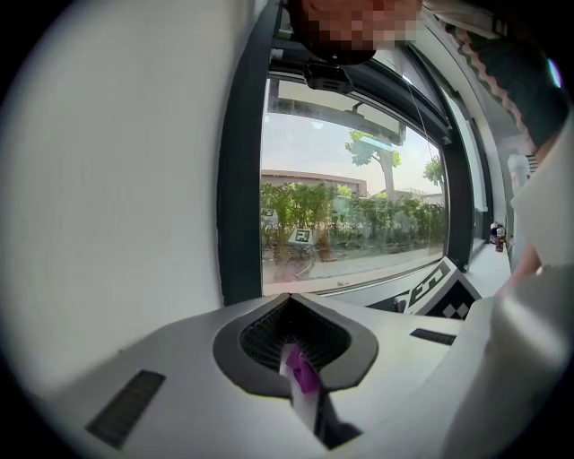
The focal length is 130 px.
Taking depth into account, the surface at [247, 277] and the surface at [317, 272] are 0.22 meters apart.
Looking through the camera, the surface at [226, 257] is about 0.13 meters away.
The distance between the camera and the surface at [285, 285] comes out to 0.29 meters.
The surface at [389, 204] appears at a camera distance of 0.35 meters.
Looking through the camera, the surface at [247, 277] is about 0.14 meters away.
